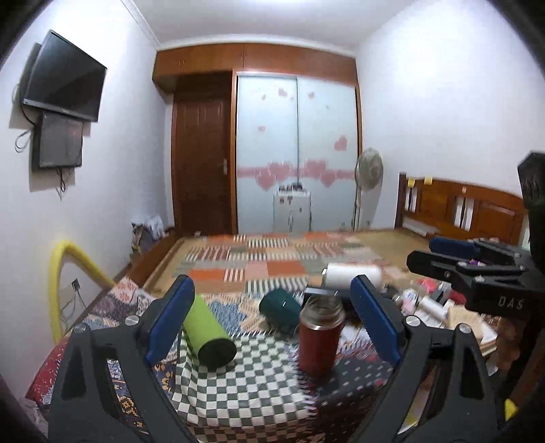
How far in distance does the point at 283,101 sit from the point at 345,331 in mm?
2361

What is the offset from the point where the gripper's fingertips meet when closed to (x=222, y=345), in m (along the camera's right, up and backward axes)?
(-0.076, -0.153, -0.134)

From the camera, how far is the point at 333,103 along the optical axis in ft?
7.128

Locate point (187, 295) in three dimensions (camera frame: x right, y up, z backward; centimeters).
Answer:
(-4.5, -4.0, -9.8)

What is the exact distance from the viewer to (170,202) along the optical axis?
9.005 feet

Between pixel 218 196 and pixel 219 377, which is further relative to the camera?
pixel 218 196

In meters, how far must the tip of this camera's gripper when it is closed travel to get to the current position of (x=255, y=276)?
0.863

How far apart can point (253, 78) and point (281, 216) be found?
5.316ft

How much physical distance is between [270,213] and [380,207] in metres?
1.241

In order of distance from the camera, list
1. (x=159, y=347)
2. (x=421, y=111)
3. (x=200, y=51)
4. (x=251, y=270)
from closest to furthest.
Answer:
(x=159, y=347) < (x=251, y=270) < (x=421, y=111) < (x=200, y=51)

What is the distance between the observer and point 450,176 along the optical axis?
107.8cm

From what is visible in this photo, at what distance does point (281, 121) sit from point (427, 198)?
169.2 centimetres

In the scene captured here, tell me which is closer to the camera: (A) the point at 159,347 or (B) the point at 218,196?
(A) the point at 159,347

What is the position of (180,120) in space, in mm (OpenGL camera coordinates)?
(-1316, 1401, -2524)

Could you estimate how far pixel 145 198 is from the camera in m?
2.032

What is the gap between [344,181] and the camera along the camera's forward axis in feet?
7.888

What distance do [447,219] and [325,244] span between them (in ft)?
3.141

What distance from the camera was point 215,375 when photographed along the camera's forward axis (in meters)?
0.247

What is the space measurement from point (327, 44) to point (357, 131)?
4.058 feet

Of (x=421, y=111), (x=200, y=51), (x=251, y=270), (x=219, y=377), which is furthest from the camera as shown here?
(x=200, y=51)

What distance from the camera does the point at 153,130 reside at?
211.0 cm

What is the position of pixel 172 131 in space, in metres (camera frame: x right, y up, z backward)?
(-1.427, 1.247, -2.525)

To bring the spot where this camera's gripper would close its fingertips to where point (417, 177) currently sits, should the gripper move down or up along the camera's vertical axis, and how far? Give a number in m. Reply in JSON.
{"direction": "up", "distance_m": 0.390}

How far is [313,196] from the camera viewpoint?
94.42 inches

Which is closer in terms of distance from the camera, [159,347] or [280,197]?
[159,347]

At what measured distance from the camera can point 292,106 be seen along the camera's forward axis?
2.139m

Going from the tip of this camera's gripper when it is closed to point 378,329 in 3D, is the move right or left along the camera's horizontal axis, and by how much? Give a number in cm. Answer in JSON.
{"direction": "right", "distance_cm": 4.7}
